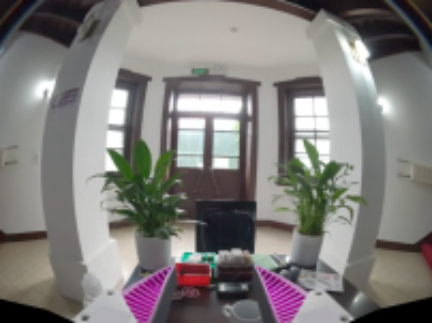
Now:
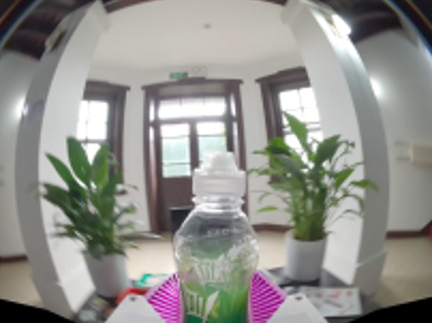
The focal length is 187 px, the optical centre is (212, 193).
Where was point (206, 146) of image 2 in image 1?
[220, 141]
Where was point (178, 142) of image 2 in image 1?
[193, 134]
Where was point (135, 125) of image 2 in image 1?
[154, 115]
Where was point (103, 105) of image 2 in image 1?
[124, 93]
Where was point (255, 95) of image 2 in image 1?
[271, 98]
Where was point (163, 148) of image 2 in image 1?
[179, 139]
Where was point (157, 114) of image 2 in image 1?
[175, 106]
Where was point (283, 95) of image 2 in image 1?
[298, 101]
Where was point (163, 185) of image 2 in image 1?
[176, 174]
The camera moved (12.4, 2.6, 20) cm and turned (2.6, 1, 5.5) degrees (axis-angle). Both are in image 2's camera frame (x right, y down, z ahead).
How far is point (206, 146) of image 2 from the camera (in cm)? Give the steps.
Match in image 1: (220, 141)
Lens distortion: small
Without the rotation = (220, 141) rotated by (-2.6, -1, -5.5) degrees = (212, 150)
Disparity in x = 212 − 206 = 6 px, too small to triangulate
Estimated depth ≈ 359.0 cm
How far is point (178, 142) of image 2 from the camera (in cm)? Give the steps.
Match in image 1: (193, 134)
Lens distortion: small
Without the rotation = (193, 134) rotated by (-2.6, -1, -5.5) degrees = (185, 145)
Disparity in x = 185 − 178 = 7 px, too small to triangulate
Estimated depth ≈ 355.2 cm
